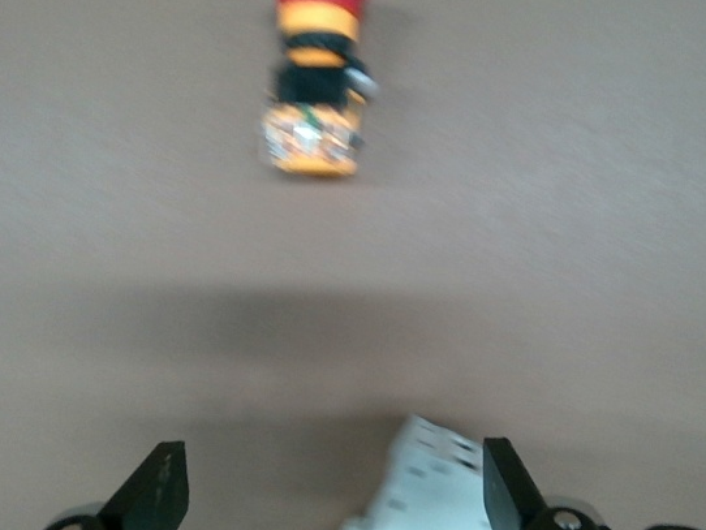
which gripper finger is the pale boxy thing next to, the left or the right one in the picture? the right one
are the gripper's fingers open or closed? open
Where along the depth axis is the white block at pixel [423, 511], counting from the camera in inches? 7.3
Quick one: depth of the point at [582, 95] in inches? 8.1
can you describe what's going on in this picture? it's a blurry view of a plain greyish surface with two dark gripper fingers at the bottom. a pale, boxy thing with dark marks sits near the right finger, and a colourful red, yellow and black object is at the top, partly cut off. there are soft shadows across the lower half.
